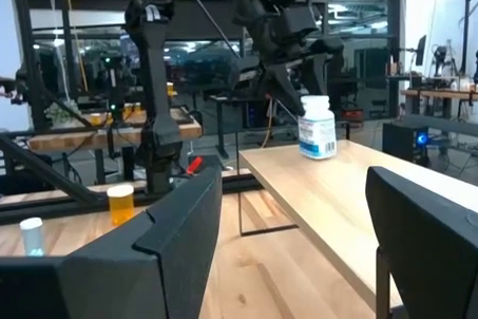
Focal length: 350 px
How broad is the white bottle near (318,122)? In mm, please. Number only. 50
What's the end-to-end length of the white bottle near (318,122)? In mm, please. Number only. 85
